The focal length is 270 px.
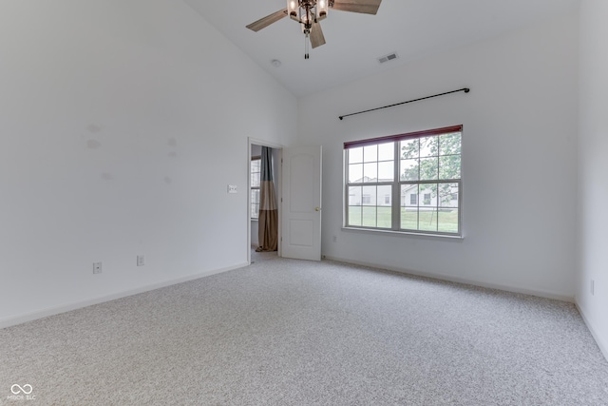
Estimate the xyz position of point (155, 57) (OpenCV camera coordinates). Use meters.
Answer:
(-1.86, -1.82, 3.37)

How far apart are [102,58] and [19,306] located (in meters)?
2.59

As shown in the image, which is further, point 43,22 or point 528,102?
point 528,102

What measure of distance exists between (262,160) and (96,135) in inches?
130

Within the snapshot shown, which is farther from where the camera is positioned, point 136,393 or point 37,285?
point 37,285

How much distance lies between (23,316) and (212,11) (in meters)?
4.08

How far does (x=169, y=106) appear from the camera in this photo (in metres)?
3.51

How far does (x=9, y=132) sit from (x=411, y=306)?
4.13 m

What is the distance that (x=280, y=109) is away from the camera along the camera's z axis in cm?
508

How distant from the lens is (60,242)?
267cm

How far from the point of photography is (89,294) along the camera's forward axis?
9.38 feet

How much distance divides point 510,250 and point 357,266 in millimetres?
2060

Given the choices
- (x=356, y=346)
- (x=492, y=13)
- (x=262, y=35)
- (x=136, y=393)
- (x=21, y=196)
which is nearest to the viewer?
(x=136, y=393)

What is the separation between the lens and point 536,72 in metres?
3.09

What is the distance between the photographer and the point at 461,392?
1569mm

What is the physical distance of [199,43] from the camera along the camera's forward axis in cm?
382

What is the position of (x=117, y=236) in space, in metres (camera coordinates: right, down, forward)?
(-2.11, 0.38, 3.05)

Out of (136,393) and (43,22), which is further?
(43,22)

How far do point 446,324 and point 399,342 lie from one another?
60 cm

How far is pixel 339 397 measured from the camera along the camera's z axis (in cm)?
153

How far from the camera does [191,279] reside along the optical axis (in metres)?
3.73

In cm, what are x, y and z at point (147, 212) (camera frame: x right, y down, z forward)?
(-192, 12, 331)

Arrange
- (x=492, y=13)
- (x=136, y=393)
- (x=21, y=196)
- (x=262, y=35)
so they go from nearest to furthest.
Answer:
(x=136, y=393), (x=21, y=196), (x=492, y=13), (x=262, y=35)
